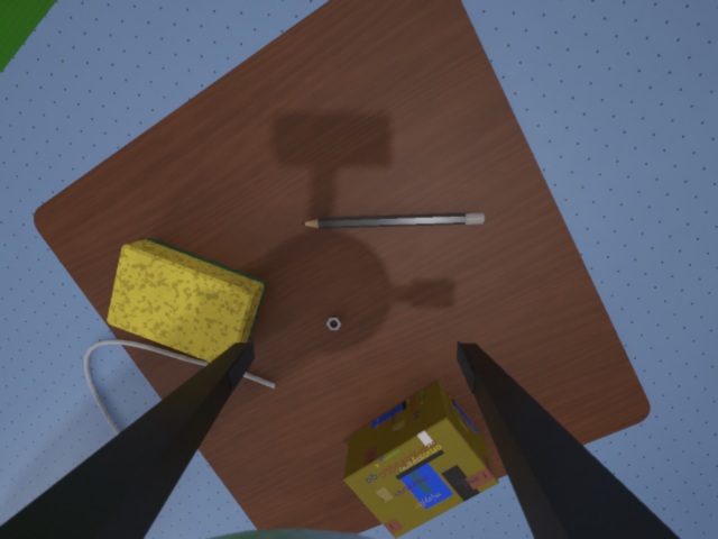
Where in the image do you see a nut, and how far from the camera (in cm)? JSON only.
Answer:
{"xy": [331, 326], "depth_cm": 28.4}

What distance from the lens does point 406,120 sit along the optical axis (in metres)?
0.249

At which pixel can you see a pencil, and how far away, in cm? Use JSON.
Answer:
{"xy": [397, 220], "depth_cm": 25.8}

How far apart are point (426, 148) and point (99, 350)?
12.04 inches

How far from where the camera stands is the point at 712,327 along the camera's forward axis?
265 mm

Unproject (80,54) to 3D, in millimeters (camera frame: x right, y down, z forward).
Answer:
(-191, -147, 257)

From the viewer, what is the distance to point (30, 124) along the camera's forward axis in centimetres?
27.1

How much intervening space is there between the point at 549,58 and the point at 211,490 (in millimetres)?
425

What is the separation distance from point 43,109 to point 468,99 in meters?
0.297

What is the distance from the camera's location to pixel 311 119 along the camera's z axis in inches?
10.00

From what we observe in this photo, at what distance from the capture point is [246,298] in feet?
0.835

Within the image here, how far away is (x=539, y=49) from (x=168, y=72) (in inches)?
9.54

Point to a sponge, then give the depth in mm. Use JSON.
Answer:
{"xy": [183, 299], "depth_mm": 258}

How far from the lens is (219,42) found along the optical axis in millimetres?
248

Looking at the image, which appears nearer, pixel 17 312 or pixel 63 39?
pixel 63 39

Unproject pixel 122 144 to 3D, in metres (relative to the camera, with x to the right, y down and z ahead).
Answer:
(-0.169, -0.090, 0.269)

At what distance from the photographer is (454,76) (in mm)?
241

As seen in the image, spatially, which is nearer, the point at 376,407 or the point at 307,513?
the point at 376,407

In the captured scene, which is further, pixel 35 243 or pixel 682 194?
pixel 35 243

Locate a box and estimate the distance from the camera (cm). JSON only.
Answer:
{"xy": [417, 460], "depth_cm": 25.4}

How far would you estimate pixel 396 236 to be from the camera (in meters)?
0.268
